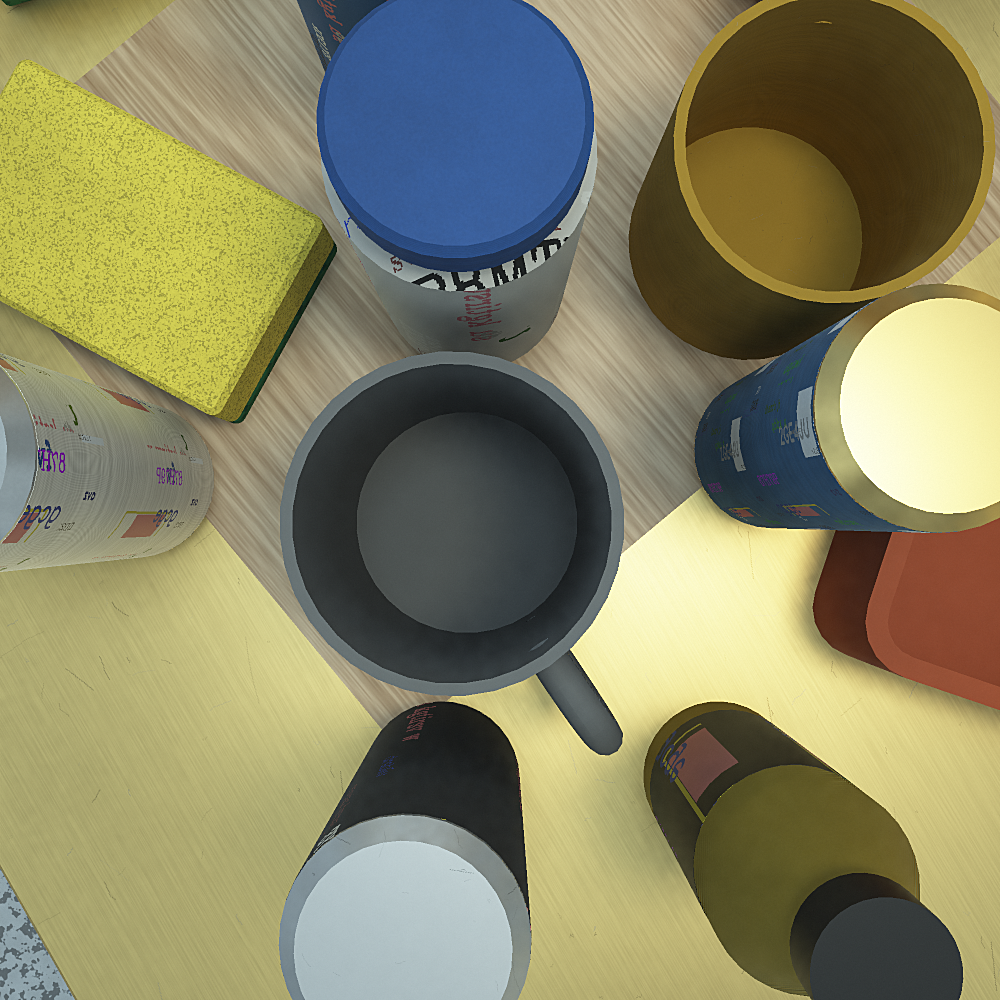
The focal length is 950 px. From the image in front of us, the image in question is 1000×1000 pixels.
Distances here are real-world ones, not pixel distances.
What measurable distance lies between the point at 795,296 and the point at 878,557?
0.294 feet

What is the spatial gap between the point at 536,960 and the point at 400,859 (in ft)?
0.53

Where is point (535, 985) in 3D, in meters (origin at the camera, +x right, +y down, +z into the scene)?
(0.012, 0.167, 0.328)

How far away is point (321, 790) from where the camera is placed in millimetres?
330

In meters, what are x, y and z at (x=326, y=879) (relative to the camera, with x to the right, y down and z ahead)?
(-0.036, 0.078, 0.196)

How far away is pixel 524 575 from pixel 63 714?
16.7cm

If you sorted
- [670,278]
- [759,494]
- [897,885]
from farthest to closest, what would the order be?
[670,278] > [759,494] > [897,885]

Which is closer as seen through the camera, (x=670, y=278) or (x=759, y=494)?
(x=759, y=494)

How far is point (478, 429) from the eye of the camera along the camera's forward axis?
12.92 inches

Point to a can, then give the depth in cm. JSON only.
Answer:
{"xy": [417, 871], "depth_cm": 19.6}

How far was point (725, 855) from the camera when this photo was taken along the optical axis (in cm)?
22.6

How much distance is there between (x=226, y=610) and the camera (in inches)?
13.04

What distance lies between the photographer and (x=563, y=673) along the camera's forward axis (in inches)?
9.42

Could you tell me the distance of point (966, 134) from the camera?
255 mm

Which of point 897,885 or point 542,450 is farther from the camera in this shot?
point 542,450

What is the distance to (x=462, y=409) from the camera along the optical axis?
320 millimetres

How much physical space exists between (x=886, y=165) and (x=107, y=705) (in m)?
0.32

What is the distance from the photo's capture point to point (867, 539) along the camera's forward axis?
300 millimetres
